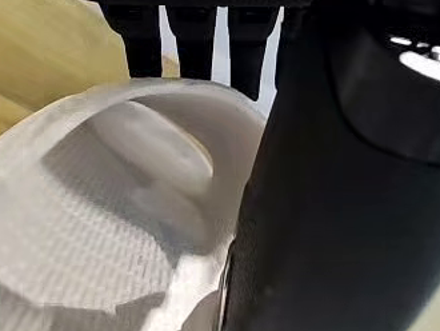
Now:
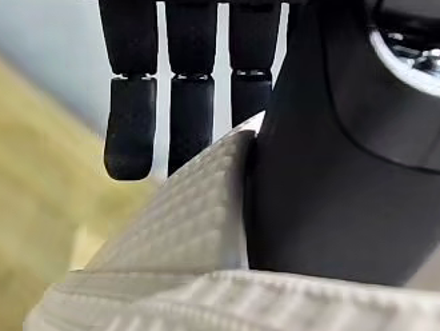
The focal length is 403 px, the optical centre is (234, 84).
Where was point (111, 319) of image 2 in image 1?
out of view
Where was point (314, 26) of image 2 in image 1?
on the gripper
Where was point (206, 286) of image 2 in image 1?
out of view
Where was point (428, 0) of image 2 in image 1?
moved
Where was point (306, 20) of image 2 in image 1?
on the gripper
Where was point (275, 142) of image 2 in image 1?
on the gripper
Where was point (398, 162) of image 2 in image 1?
on the gripper
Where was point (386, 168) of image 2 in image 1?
on the gripper
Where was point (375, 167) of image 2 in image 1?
on the gripper
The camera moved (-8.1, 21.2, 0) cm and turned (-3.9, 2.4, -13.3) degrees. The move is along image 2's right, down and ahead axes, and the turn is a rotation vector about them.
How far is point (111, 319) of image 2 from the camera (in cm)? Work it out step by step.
Match in image 1: out of view, so can't triangulate
Depth ≈ 6.9 cm
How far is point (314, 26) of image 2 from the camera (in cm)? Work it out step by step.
Match in image 1: it moves with the camera, so can't triangulate
Depth ≈ 6.5 cm
